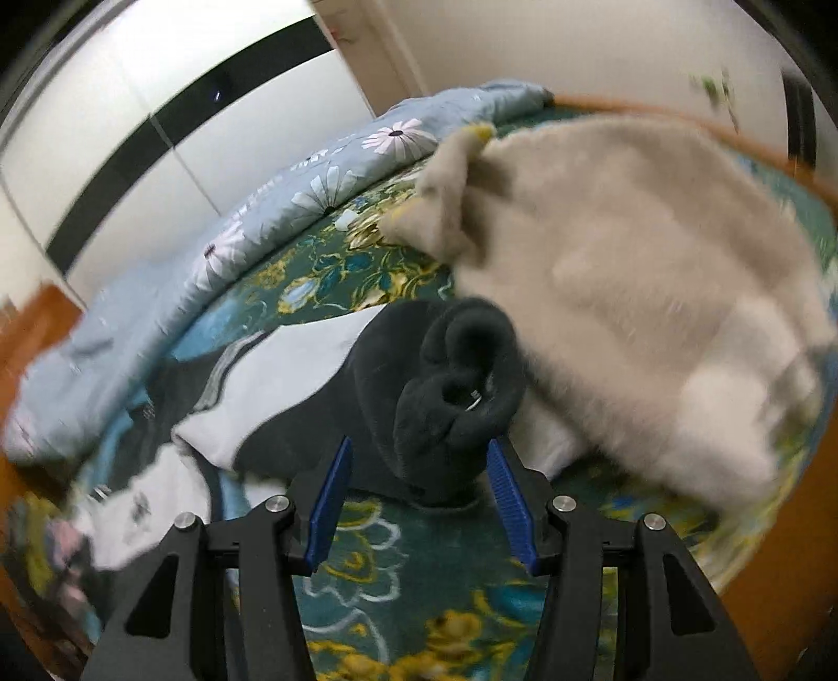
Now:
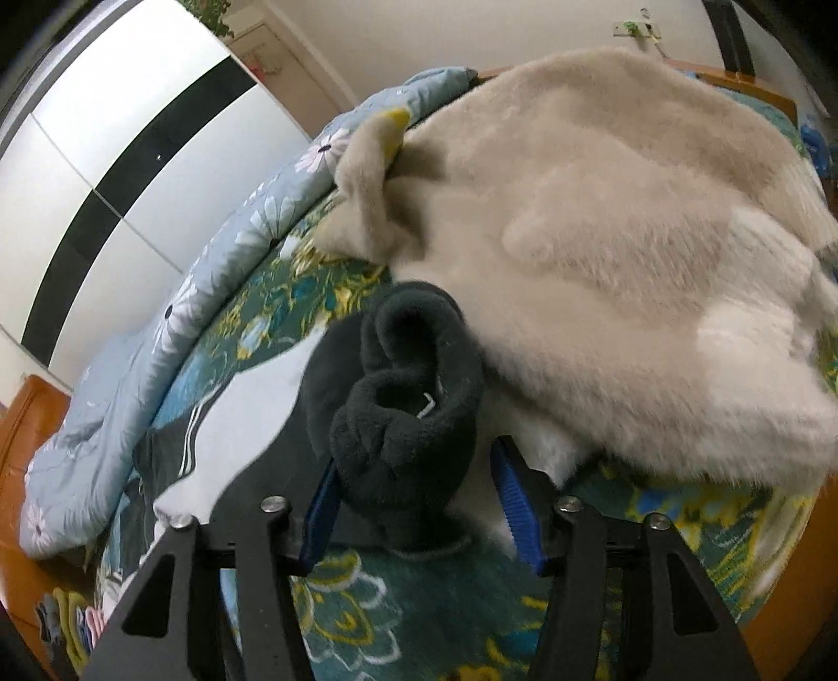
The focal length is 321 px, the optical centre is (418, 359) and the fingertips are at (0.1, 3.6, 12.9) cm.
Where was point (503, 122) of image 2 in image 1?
[573, 165]
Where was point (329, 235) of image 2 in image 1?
[398, 224]
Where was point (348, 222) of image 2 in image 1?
[422, 220]
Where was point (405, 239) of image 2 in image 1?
[469, 246]
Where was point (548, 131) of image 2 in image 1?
[610, 185]
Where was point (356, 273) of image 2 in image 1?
[413, 262]
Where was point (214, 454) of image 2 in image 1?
[249, 395]
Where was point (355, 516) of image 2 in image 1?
[392, 478]
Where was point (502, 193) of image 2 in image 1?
[558, 229]
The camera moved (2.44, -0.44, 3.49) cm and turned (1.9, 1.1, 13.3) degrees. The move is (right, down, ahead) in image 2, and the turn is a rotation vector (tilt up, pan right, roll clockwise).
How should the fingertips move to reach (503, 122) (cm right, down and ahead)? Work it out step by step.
Match in image 1: (573, 165)
Lens distortion: significant, but it mostly cancels in the depth
Without the rotation = (573, 165) rotated by (-1.9, -1.1, -13.3) degrees = (516, 152)
Disparity in y = 152 - 122 = 30 px
Pixels from centre = 152 - 359 = -207 px
Depth = (focal length * move down - pixels from centre * move ahead) / disparity = (321 * (-0.44) - (-207) * 3.49) / 30 = (-141.24 - (-722.43)) / 30 = 581.19 / 30 = 19.4 cm
Right of the camera ≈ 6.7 cm
Down from the camera ≈ -18.6 cm
Offset = (right, down, depth) - fingertips = (6.7, -18.6, 19.4) - (0.1, 3.6, 12.9) = (6.6, -22.2, 6.5) cm
Would the fingertips close on that exact spot? no
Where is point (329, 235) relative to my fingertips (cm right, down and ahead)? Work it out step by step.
Match in image 1: (398, 224)
Lens distortion: too large to triangulate
Depth ≈ 26.4 cm
Right of the camera ≈ -8.0 cm
Down from the camera ≈ -11.1 cm
Offset = (right, down, depth) - fingertips = (-8.0, -11.1, 26.4) - (0.1, 3.6, 12.9) = (-8.1, -14.7, 13.5) cm
Would the fingertips close on that exact spot? no
